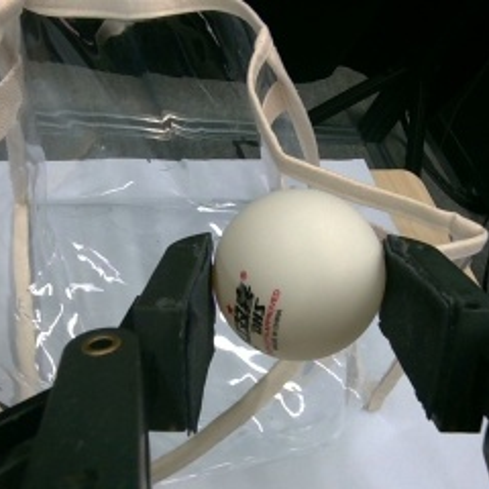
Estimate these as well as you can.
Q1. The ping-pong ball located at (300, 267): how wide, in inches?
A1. 1.4 inches.

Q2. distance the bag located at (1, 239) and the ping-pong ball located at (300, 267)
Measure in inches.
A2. 12.4 inches.

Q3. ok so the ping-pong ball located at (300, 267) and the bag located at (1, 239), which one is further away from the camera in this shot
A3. The bag.

